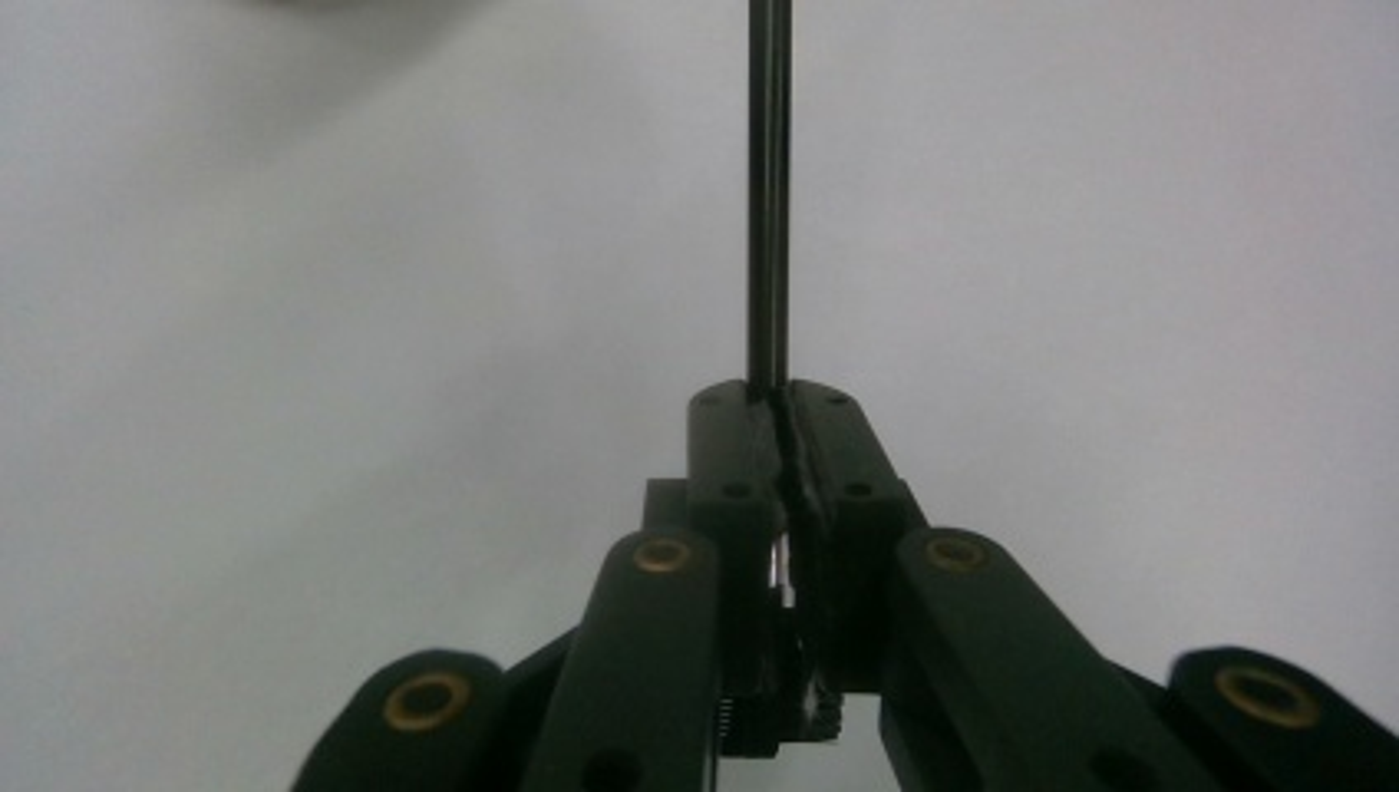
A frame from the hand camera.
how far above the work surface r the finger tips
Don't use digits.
Four centimetres

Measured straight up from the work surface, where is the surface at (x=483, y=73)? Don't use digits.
Zero centimetres

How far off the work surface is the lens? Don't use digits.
Fifteen centimetres

